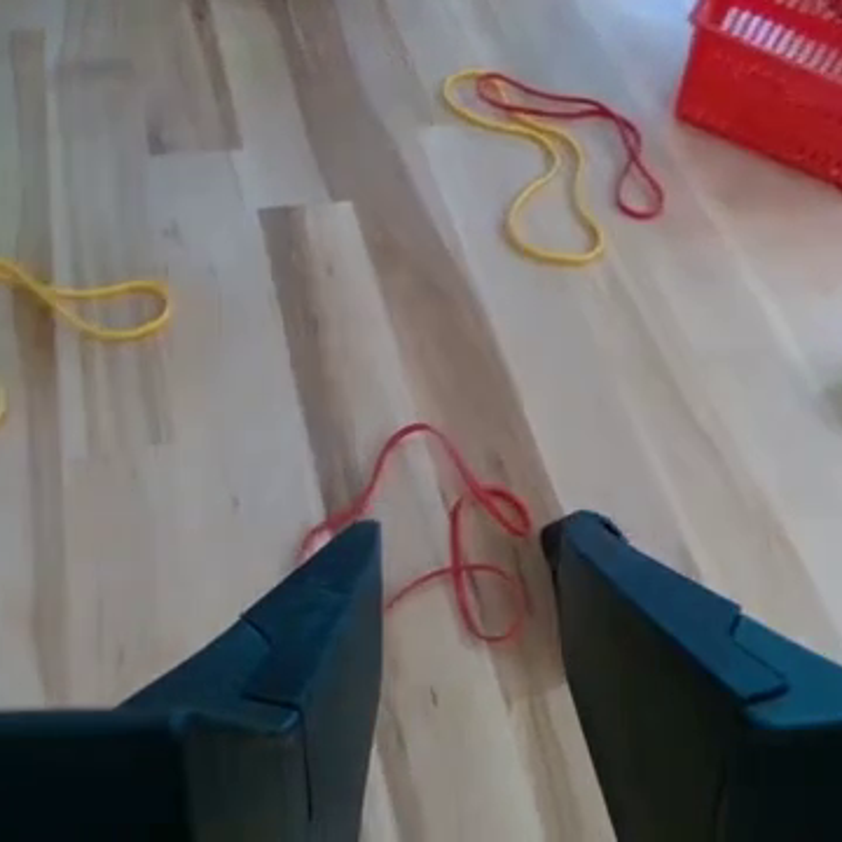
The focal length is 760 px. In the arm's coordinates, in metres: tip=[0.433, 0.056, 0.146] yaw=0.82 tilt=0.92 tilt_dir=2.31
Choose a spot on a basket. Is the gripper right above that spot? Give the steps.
Basket: pixel (838, 83)
Going straight down, the gripper lands at: (387, 734)
Offset right in the picture ≈ 0.207 m
Offset up in the picture ≈ 0.287 m
Picture right, in the arm's axes = (cos(yaw), sin(yaw)) = (cos(0.82), sin(0.82)) = (0.682, 0.731)
Picture up, in the arm's axes = (-sin(yaw), cos(yaw)) = (-0.731, 0.682)
Move = offset right × picture right + offset up × picture up = 0.207 × (0.682, 0.731) + 0.287 × (-0.731, 0.682) = (-0.069, 0.347) m
Target = tip + move = (0.433, 0.056) + (-0.069, 0.347) = (0.364, 0.403) m
Length of the move = √((-0.069)² + 0.347²) = 0.354 m
Lined up (within 0.02 m)? 0.354 ≥ 0.02, so no
